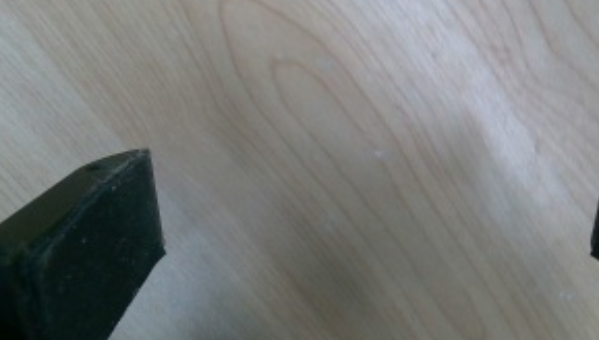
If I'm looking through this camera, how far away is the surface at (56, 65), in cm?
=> 12.4
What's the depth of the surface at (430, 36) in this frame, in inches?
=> 4.6
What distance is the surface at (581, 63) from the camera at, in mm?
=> 116
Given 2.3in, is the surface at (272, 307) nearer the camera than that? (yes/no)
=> no
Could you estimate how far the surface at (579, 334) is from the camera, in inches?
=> 5.1
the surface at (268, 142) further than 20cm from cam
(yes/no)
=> no
